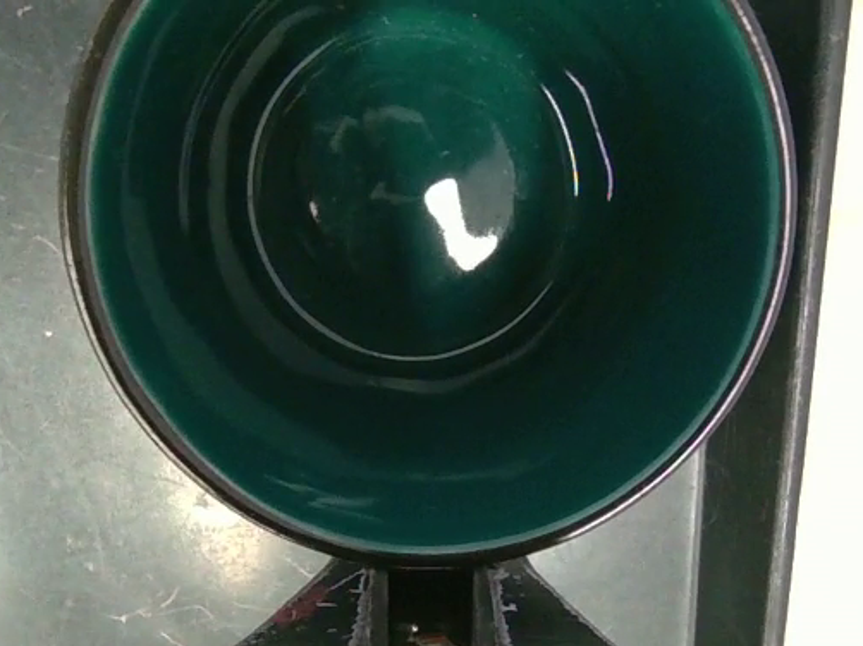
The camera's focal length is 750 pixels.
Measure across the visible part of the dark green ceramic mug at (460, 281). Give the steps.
Actual span ≈ 8.9 cm
Endpoints: (76, 281), (781, 281)
Apparent span = 781 − 76 = 705 px
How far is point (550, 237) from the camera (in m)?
0.144
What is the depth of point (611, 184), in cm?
13.2
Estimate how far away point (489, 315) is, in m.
0.149
